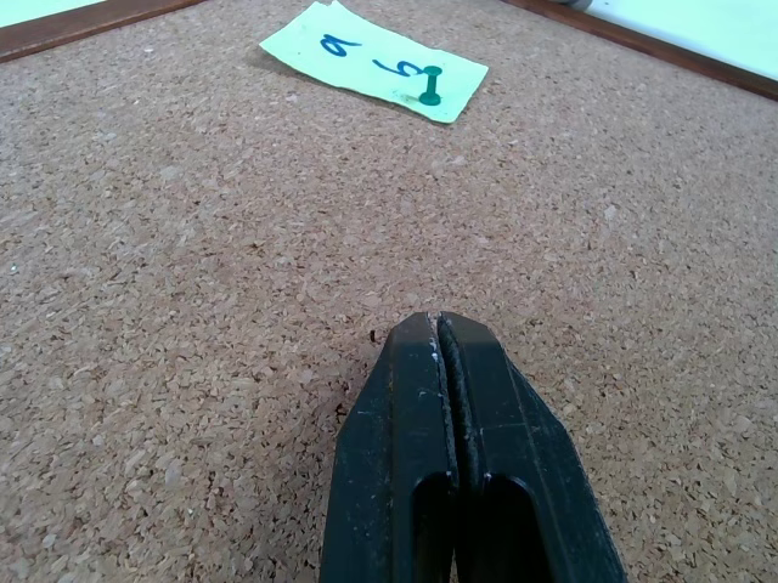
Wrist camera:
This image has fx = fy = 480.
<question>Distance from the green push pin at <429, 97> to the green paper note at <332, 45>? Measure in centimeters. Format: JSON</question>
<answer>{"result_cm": 4.8}</answer>
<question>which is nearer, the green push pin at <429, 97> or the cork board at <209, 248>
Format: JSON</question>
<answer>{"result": "cork board"}</answer>
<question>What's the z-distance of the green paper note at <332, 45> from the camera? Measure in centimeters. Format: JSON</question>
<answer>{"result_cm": 19.0}</answer>
